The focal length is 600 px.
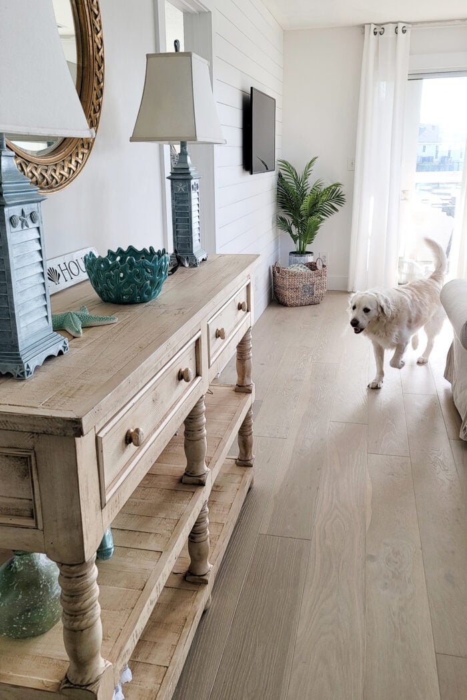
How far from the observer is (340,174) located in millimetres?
5855

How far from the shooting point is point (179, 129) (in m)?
1.79

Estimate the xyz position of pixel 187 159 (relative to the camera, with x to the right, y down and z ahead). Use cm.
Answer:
(-15, -63, 196)

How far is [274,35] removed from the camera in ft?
17.0

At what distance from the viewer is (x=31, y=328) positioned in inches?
39.1

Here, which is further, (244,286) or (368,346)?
(368,346)

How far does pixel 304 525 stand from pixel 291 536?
0.28ft

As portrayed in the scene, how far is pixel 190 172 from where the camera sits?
1.94 m

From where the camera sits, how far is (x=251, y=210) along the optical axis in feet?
15.1

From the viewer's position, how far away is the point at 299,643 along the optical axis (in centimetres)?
162

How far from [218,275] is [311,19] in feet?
14.2

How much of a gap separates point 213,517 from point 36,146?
1.24 meters

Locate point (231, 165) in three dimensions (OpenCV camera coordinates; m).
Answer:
(-0.01, -1.21, 3.91)

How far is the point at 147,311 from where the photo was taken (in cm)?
138

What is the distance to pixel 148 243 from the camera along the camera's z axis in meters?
2.45

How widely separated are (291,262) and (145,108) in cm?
398

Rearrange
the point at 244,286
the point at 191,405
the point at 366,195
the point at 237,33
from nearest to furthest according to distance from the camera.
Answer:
the point at 191,405 < the point at 244,286 < the point at 237,33 < the point at 366,195

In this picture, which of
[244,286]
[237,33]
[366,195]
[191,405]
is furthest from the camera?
[366,195]

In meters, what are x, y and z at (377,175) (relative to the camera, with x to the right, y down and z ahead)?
(1.36, -1.65, 5.64)

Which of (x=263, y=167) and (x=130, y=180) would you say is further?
(x=263, y=167)

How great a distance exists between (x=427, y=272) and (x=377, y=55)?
204cm

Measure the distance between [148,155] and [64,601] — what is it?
1852 millimetres

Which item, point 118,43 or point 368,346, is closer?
point 118,43
